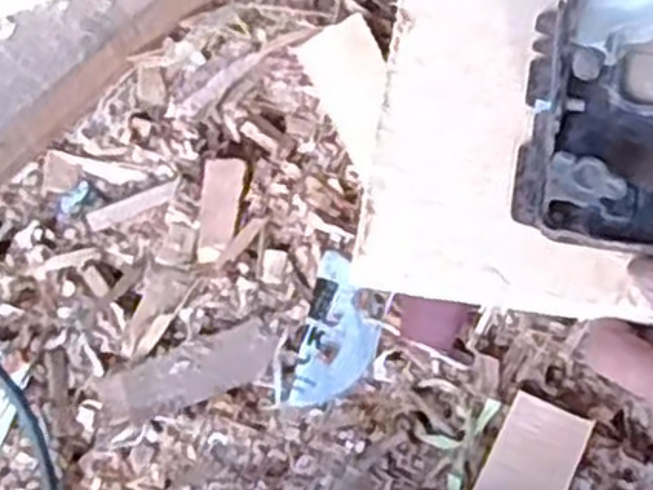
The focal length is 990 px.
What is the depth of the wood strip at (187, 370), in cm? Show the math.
Opposite edges: (103, 405), (277, 342)
Real size ≈ 8.8 cm
Size in the image = √((277 - 103)² + (405 - 342)²) = 185 px
Distance = focal length · real size / size in the image = 990 · 8.8 / 185 = 47.1 cm
